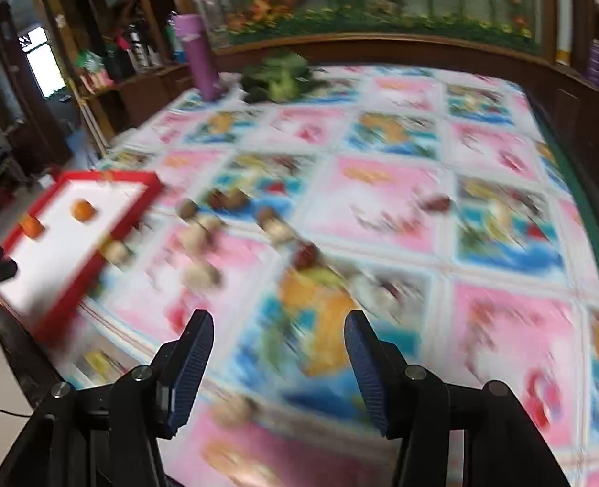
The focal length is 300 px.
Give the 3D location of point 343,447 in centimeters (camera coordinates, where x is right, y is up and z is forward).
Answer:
(2.8, -12.1, 14.4)

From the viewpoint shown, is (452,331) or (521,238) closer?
(452,331)

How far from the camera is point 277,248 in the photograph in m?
0.258

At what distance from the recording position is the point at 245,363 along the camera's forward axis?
0.190 m

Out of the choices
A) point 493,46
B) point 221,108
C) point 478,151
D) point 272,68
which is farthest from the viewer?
point 493,46

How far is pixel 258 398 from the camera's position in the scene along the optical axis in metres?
0.172

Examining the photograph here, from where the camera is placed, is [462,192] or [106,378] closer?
[106,378]

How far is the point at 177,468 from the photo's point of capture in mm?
138

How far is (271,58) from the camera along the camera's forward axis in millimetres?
435

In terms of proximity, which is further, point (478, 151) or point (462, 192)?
point (478, 151)

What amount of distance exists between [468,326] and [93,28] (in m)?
2.529

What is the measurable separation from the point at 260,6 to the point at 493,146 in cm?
127.1

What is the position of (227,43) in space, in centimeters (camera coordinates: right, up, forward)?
(-35.2, 103.2, 123.1)

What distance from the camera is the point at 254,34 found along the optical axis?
116.1 cm

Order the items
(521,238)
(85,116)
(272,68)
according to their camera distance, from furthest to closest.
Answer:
(85,116), (272,68), (521,238)

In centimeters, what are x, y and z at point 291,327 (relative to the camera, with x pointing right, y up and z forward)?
(-0.5, -6.0, 20.6)

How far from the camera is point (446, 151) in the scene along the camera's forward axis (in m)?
0.324

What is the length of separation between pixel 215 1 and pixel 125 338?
1.602 m

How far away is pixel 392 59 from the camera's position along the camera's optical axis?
103.2 cm

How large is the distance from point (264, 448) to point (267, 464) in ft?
0.036

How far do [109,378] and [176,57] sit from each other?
167.3cm

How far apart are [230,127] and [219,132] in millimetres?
20

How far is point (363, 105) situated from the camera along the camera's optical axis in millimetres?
436
